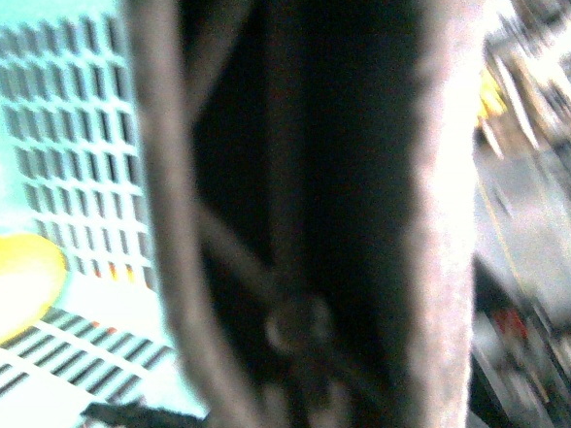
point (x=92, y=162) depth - 26.3 cm
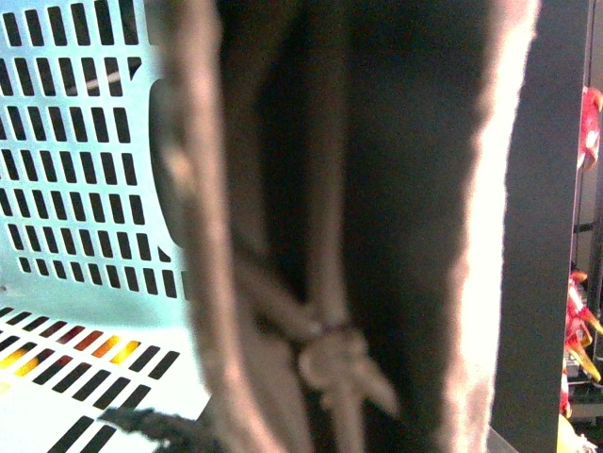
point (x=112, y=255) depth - 27.3 cm
